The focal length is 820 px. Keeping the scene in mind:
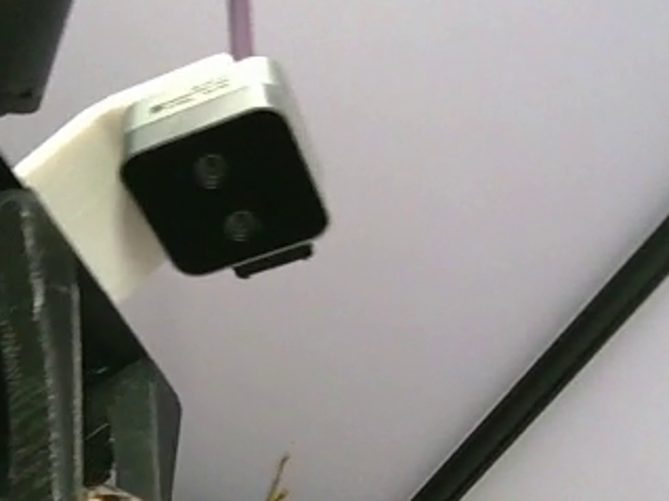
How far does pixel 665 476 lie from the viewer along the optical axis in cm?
77.6

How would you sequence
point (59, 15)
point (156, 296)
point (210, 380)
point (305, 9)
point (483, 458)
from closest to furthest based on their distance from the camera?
1. point (59, 15)
2. point (305, 9)
3. point (156, 296)
4. point (210, 380)
5. point (483, 458)

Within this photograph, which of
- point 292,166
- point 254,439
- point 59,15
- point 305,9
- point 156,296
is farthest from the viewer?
point 254,439

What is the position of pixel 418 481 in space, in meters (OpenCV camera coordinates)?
(0.095, 0.266, 0.942)

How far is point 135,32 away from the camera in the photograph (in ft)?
1.923

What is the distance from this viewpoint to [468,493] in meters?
0.924

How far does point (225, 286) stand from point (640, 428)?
0.424 m

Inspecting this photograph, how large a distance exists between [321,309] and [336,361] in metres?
0.068

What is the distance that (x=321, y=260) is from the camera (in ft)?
2.438

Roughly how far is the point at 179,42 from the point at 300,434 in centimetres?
42.5

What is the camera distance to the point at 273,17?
2.038 feet

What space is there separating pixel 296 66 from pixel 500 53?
17.6 cm

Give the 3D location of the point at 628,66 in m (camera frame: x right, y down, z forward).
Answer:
(0.251, -0.157, 0.764)

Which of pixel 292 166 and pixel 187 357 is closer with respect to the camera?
pixel 292 166

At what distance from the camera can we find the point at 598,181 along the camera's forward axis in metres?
0.817

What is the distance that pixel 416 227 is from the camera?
764 millimetres

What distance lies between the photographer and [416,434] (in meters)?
0.902

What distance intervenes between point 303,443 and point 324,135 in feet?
1.104

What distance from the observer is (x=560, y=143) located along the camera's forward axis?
0.779 metres

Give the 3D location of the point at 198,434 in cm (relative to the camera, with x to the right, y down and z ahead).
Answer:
(-13.4, 18.2, 78.9)

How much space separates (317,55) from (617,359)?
0.451 m

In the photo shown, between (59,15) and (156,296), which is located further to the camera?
(156,296)

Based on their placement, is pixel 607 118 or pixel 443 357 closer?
pixel 607 118
